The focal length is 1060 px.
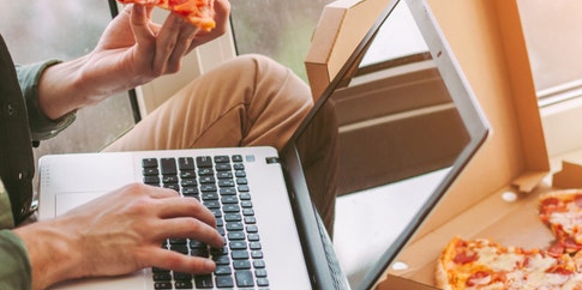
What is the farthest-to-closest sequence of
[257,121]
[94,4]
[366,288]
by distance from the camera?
[94,4] > [257,121] > [366,288]

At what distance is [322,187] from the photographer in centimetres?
144

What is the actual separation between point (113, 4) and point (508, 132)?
2.64 feet

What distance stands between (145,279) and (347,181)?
312mm

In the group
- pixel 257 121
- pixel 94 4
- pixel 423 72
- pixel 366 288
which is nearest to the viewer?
pixel 366 288

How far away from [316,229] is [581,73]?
4.08 ft

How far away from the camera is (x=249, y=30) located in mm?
2164

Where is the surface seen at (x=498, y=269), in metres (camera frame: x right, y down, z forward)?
(0.36, 0.22, 1.84)

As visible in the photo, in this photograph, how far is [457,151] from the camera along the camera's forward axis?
3.91 feet

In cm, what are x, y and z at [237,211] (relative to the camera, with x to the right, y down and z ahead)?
(-7, 9, 143)

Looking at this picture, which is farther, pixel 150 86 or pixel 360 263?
pixel 150 86

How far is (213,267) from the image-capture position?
128cm

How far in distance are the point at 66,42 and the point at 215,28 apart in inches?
18.8

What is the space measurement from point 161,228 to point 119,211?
0.06m

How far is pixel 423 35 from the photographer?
1405 mm

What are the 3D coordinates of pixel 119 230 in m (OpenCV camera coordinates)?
(-0.21, 0.10, 1.28)

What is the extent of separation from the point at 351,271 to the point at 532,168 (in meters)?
0.96

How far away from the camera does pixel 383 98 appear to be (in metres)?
1.46

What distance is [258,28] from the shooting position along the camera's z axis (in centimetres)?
217

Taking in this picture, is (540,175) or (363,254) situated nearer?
(363,254)

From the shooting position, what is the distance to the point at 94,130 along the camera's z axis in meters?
2.09

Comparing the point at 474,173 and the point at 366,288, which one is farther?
the point at 474,173

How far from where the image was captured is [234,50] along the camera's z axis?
6.95ft
